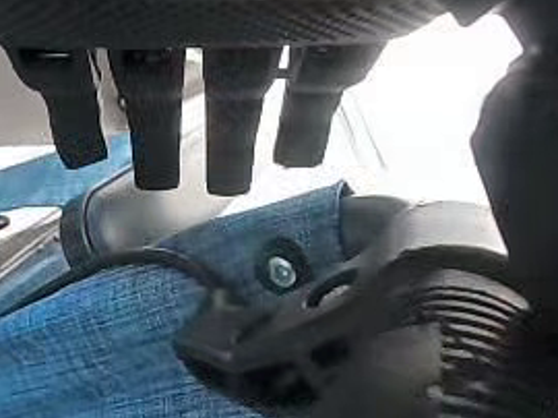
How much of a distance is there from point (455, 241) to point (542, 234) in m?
0.023

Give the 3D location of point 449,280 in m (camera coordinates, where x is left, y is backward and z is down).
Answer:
(-0.021, -0.082, 0.009)

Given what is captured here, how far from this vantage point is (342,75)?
0.375 ft

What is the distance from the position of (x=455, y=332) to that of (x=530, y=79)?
0.027 metres

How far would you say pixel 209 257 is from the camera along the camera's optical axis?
145 millimetres

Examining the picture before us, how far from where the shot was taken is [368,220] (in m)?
0.131

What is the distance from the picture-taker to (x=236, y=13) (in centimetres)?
7.5

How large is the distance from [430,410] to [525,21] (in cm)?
3.7

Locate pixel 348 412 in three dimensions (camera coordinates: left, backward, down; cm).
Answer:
(-0.7, -6.2, 2.0)

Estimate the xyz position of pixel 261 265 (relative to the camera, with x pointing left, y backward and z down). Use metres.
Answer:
(0.004, -0.141, 0.013)

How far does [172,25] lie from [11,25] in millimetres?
19

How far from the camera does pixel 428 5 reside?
0.075 meters

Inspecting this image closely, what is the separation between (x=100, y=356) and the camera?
154mm

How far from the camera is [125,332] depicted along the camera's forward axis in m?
0.152

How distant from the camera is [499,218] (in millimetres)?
68

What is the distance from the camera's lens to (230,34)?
81 millimetres
